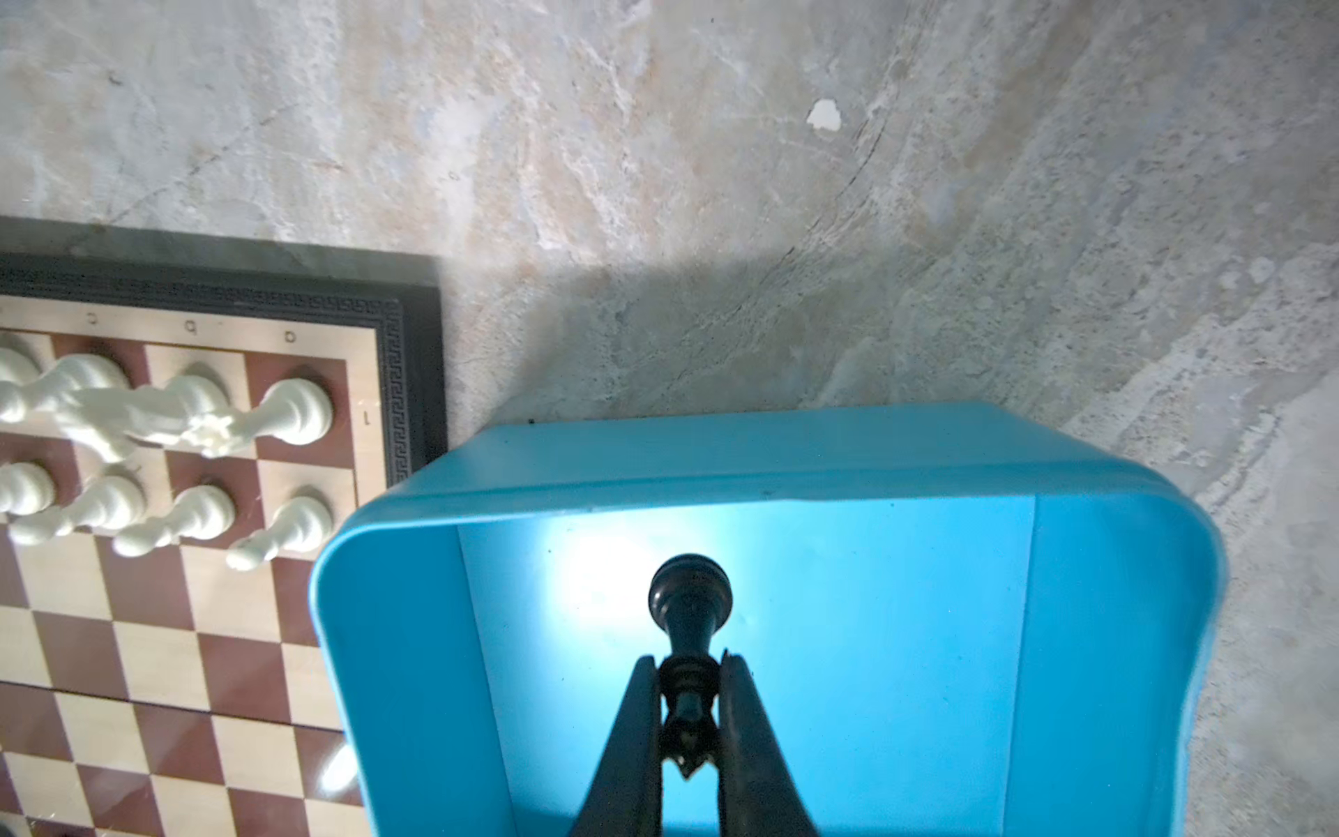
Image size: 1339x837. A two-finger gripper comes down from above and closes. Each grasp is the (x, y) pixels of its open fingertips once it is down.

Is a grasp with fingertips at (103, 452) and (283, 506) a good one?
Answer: No

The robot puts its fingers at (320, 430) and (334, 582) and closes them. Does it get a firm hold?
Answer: No

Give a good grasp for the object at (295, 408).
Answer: [[287, 329], [292, 494]]

